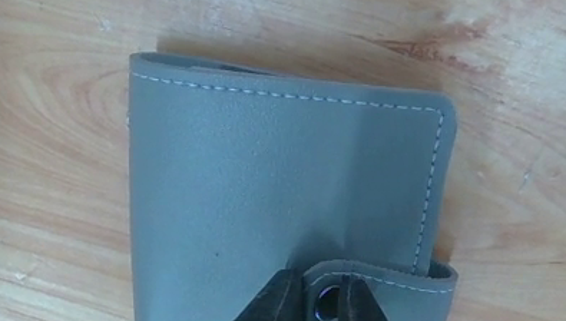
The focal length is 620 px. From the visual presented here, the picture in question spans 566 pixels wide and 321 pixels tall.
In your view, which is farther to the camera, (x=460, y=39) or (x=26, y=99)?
(x=26, y=99)

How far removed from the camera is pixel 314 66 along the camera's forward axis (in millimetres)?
149

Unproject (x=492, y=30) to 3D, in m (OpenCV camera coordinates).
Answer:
(0.047, -0.029, 0.138)

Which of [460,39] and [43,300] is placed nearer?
[460,39]

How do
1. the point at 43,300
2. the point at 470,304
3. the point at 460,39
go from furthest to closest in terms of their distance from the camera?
the point at 43,300 > the point at 470,304 > the point at 460,39

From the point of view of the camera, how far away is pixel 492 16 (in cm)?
13.6

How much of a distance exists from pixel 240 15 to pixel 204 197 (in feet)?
0.142

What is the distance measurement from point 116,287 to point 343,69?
3.66 inches

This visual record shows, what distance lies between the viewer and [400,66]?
5.69 inches

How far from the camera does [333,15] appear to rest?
14.4cm

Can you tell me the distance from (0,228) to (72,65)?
0.057 m

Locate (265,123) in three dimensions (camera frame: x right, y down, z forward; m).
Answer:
(-0.003, -0.008, 0.141)

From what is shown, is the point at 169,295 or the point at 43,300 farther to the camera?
the point at 43,300

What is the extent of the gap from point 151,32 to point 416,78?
0.211 ft

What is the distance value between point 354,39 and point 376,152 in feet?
0.089

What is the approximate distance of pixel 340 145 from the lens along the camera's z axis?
14.0 centimetres

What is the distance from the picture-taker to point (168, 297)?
0.158 meters

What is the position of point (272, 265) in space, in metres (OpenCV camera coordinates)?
(-0.002, 0.026, 0.151)

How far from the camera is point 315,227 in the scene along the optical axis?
14.6 cm

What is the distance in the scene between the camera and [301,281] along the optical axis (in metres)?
0.148

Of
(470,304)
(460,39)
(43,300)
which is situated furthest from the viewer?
(43,300)

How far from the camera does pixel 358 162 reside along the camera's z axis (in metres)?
0.140

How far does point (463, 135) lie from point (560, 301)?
5.5 centimetres
